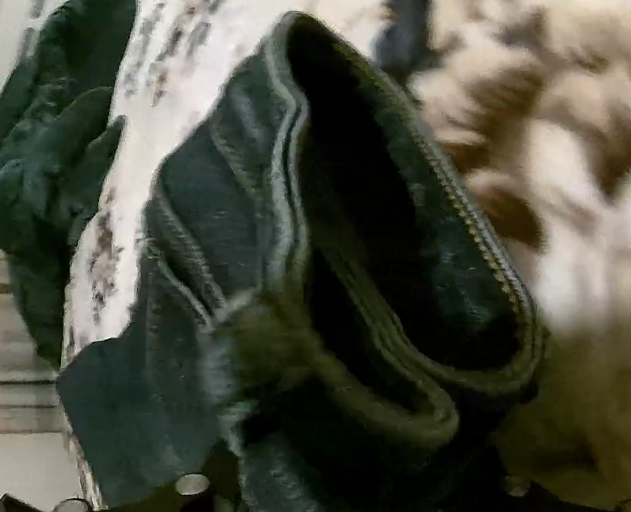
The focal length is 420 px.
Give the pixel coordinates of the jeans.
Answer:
(331,259)

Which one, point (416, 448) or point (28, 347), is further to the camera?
point (28, 347)

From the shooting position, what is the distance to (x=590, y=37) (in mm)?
94

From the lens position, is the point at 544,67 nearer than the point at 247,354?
No

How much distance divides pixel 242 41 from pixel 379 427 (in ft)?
1.021

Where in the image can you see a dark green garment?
[47,164]

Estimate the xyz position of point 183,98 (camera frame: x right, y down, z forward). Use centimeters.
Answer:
(-13.8, -16.4, 39.1)

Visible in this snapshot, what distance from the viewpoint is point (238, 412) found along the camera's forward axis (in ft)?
0.220

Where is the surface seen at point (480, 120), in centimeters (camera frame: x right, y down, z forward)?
(5.3, -4.6, 12.5)

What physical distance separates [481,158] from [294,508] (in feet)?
0.370

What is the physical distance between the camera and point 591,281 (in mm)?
92

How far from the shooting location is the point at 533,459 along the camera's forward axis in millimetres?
96

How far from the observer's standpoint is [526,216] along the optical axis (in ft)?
0.359

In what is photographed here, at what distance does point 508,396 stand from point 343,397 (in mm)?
37

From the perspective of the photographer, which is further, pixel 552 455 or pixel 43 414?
pixel 43 414

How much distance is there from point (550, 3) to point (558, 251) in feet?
0.287

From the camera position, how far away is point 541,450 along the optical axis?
0.310ft

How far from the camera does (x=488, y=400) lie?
0.072 meters

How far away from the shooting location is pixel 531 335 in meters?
0.081
